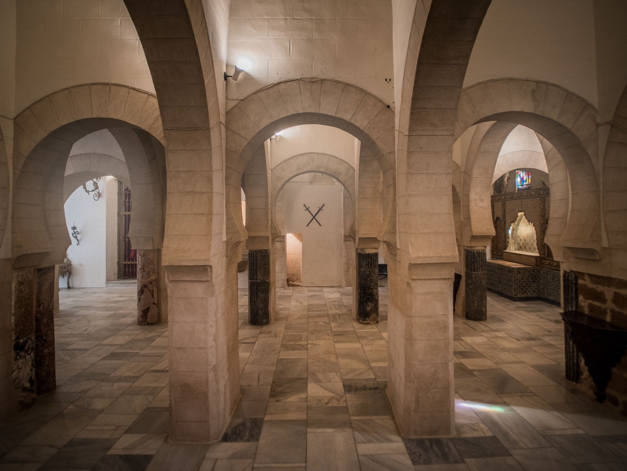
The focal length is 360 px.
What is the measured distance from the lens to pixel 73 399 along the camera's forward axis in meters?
4.89

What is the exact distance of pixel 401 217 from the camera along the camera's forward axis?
409 centimetres

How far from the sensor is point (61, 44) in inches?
181

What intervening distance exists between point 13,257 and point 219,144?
2.95 metres

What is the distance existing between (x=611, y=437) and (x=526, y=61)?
14.7 feet

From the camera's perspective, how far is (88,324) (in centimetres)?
862

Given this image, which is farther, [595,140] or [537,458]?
[595,140]

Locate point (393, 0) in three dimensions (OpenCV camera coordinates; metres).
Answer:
(0.97, -2.85, 4.42)

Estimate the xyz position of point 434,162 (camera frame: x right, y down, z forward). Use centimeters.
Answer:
(130, -78, 394)

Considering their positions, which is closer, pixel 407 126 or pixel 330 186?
pixel 407 126

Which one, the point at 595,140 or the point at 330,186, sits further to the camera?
the point at 330,186

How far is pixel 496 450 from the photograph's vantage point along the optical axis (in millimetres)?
3683

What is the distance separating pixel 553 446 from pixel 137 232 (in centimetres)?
805

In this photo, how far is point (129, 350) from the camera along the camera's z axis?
6.85m

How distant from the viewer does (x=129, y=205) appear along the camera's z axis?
16.5 metres

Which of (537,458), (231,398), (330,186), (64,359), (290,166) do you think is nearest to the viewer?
(537,458)

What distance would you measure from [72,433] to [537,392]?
19.1ft

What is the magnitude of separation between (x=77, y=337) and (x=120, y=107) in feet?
17.7

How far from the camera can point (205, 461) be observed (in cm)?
358

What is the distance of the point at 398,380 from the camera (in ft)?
14.1

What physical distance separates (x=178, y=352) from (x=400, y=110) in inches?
142

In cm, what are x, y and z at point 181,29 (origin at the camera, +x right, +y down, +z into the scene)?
(-114, -177, 313)

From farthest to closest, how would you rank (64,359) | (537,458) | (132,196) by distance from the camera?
1. (132,196)
2. (64,359)
3. (537,458)
